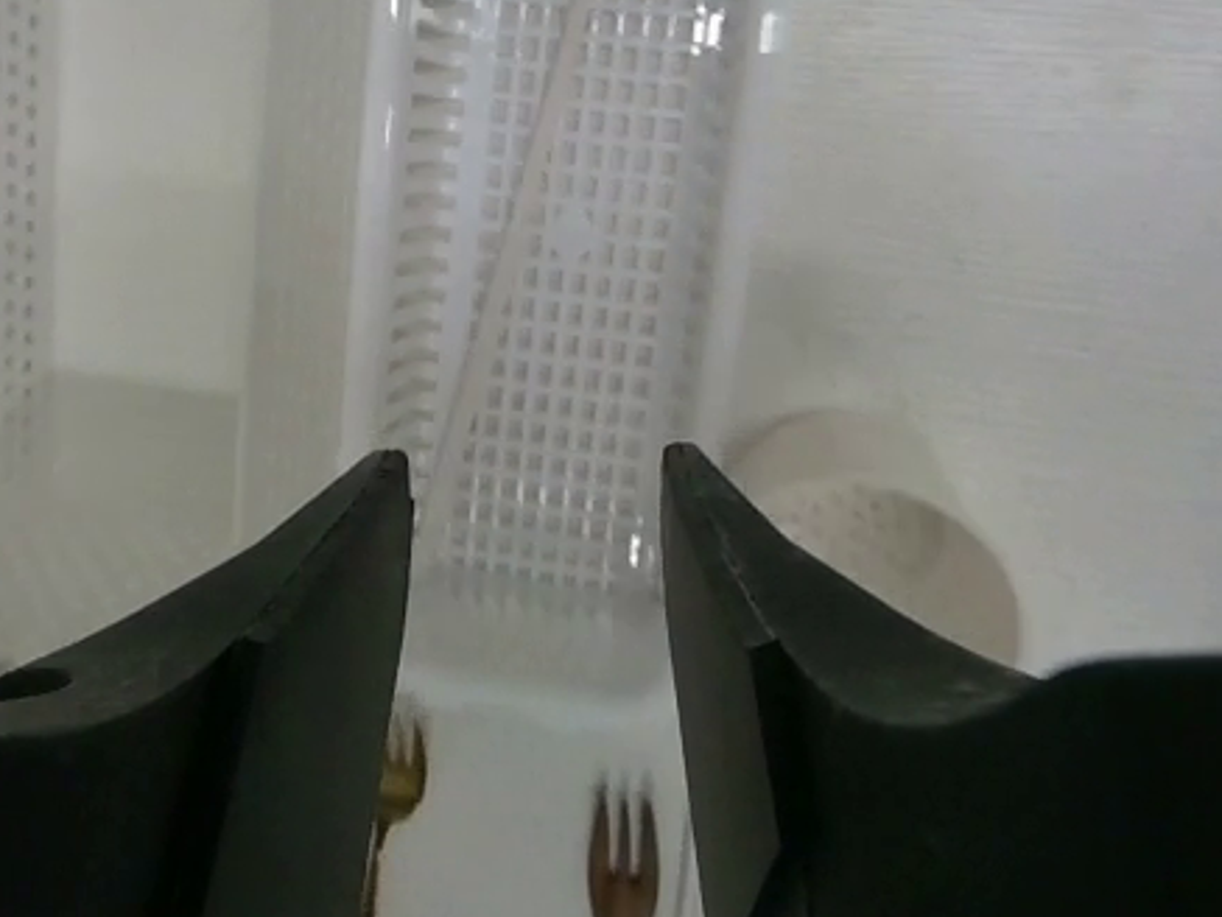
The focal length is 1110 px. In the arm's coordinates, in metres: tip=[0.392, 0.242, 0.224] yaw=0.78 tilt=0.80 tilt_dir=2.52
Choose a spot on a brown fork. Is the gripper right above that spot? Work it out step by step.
Brown fork: at (619, 873)
Spot straight below the gripper: (669, 338)
Error right in the image ≈ -0.020 m
Error up in the image ≈ -0.182 m
Image right, in the arm's axes = (cos(yaw), sin(yaw)) = (cos(0.78), sin(0.78)) = (0.711, 0.703)
Image up, in the arm's axes = (-sin(yaw), cos(yaw)) = (-0.703, 0.711)
Move = error right × image right + error up × image up = -0.020 × (0.711, 0.703) + (-0.182) × (-0.703, 0.711) = (0.114, -0.143) m
New position = tip + move = (0.392, 0.242) + (0.114, -0.143) = (0.506, 0.099) m
Distance to move = √(0.114² + (-0.143)²) = 0.183 m
Lined up (within 0.02 m)? 0.183 ≥ 0.02, so no
